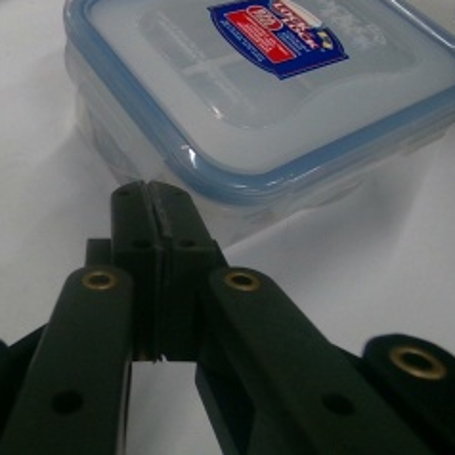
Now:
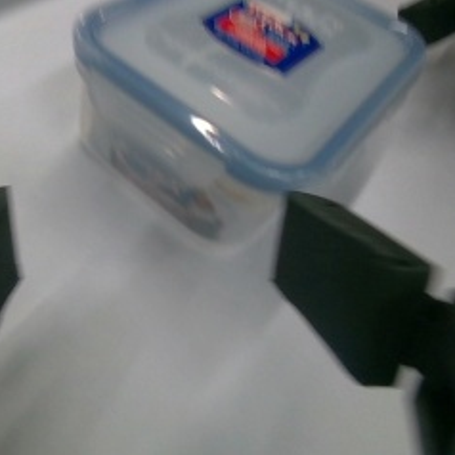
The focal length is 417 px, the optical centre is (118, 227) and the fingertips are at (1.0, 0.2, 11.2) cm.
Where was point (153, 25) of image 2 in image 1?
[154, 8]
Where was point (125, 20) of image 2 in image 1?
out of view
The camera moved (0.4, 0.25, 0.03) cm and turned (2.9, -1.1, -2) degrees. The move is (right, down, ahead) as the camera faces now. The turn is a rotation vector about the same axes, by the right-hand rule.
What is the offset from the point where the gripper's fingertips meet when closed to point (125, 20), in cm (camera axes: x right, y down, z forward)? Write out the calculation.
In image 1: out of view, so can't triangulate
Estimated depth ~ 13.8 cm
Right of the camera = (x - centre x) * depth / focal length = (125 - 118) * 13.8 / 417 = 0.2 cm
Down from the camera = (y - centre y) * depth / focal length = (20 - 227) * 13.8 / 417 = -6.9 cm
Offset = (right, down, depth) - fingertips = (0.2, -6.9, 13.8) - (1.0, 0.2, 11.2) = (-0.8, -7.1, 2.6) cm
Would closing now pinch that exact spot? no
